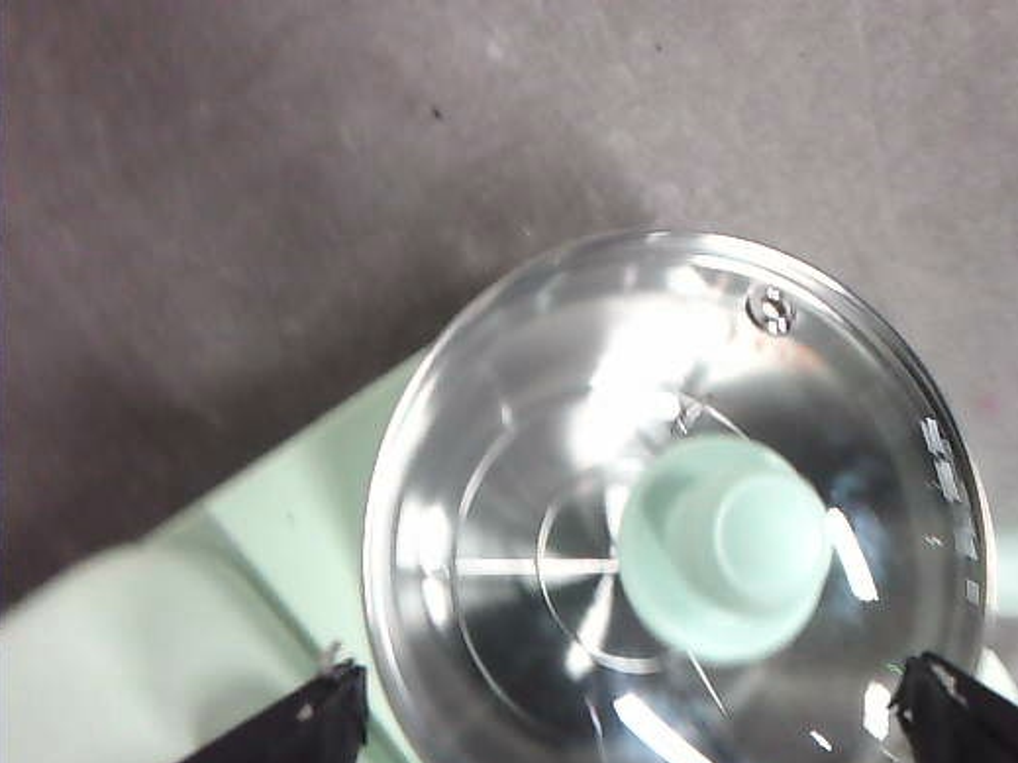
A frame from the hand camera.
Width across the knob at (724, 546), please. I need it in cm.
4.7 centimetres
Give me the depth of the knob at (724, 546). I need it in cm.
17.2 centimetres
